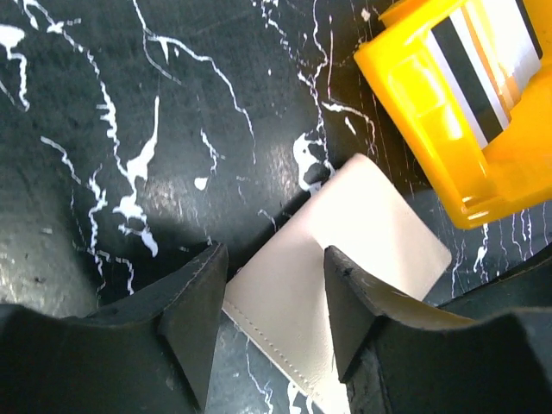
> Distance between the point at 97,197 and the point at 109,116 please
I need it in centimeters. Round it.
roughly 3 cm
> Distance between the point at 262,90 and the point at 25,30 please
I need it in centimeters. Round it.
roughly 9 cm
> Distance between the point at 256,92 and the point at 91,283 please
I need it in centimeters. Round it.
roughly 11 cm
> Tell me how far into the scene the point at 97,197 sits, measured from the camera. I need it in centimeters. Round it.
roughly 13 cm
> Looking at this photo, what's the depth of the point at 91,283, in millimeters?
roughly 129 mm
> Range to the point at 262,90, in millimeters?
roughly 161 mm
